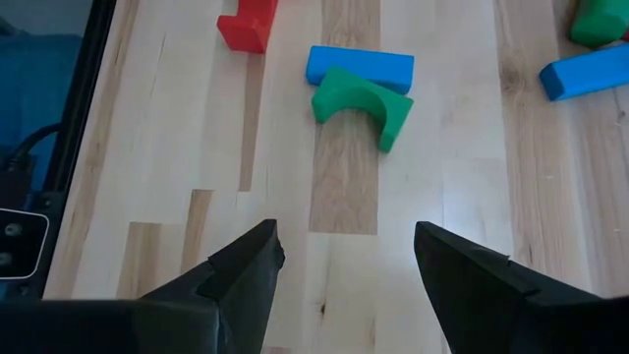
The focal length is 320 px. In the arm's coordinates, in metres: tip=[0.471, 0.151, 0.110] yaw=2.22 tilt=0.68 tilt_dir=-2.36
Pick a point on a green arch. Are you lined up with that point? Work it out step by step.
Green arch: at (361, 97)
Spot straight below the gripper: (355, 255)
Gap right in the image ~ 0.008 m
Gap up in the image ~ 0.103 m
Image right, in the arm's axes = (cos(yaw), sin(yaw)) = (cos(2.22), sin(2.22)) = (-0.605, 0.797)
Image up, in the arm's axes = (-sin(yaw), cos(yaw)) = (-0.797, -0.605)
Move = gap right * image right + gap up * image up = 0.008 * (-0.605, 0.797) + 0.103 * (-0.797, -0.605) = (-0.087, -0.056) m
New position = tip + move = (0.471, 0.151) + (-0.087, -0.056) = (0.384, 0.095) m
Length of the move = sqrt((-0.087)**2 + (-0.056)**2) = 0.103 m
Lined up (within 0.02 m)? 0.103 >= 0.02, so no
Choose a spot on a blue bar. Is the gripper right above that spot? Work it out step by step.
Blue bar: at (360, 66)
Spot straight below the gripper: (355, 255)
Gap right in the image ~ 0.008 m
Gap up in the image ~ 0.130 m
Image right, in the arm's axes = (cos(yaw), sin(yaw)) = (cos(2.22), sin(2.22)) = (-0.605, 0.797)
Image up, in the arm's axes = (-sin(yaw), cos(yaw)) = (-0.797, -0.605)
Move = gap right * image right + gap up * image up = 0.008 * (-0.605, 0.797) + 0.130 * (-0.797, -0.605) = (-0.108, -0.072) m
New position = tip + move = (0.471, 0.151) + (-0.108, -0.072) = (0.363, 0.079) m
Length of the move = sqrt((-0.108)**2 + (-0.072)**2) = 0.130 m
Lined up (within 0.02 m)? 0.130 >= 0.02, so no
